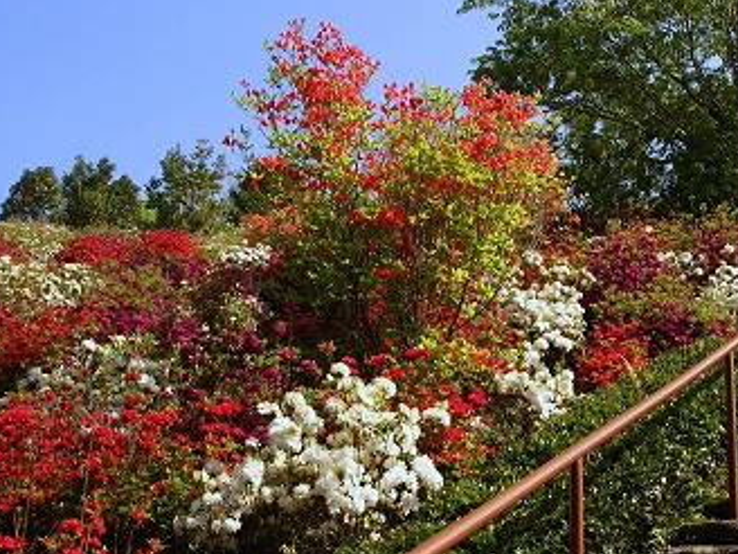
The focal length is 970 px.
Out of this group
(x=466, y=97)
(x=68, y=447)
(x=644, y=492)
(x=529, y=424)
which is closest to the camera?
(x=644, y=492)

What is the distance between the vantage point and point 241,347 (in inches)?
323

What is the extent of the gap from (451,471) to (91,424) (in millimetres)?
2240

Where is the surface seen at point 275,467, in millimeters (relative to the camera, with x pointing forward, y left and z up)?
(5454, 499, -1047)

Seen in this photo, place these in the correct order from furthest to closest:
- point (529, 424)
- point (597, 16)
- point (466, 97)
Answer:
point (597, 16)
point (466, 97)
point (529, 424)

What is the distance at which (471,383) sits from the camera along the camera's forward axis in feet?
24.7

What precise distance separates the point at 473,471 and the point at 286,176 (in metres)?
4.17

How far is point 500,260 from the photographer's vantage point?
8.44m

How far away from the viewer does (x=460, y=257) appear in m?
8.33

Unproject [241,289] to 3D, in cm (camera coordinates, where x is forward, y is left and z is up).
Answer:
(969, 119, -13)

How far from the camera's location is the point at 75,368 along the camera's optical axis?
318 inches

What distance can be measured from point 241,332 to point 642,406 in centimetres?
453

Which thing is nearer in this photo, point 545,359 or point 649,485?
point 649,485

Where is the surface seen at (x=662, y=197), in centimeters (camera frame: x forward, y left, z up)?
(1688, -523, 144)

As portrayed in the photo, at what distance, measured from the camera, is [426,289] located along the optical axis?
27.3 ft

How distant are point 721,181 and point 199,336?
10494 millimetres

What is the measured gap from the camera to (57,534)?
5206mm

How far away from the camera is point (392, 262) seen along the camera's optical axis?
8192 mm

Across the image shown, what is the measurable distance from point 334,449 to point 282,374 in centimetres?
184

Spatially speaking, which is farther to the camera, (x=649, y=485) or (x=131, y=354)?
(x=131, y=354)

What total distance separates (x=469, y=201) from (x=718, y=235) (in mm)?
5713

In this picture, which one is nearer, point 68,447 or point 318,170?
point 68,447

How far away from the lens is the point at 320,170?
893cm
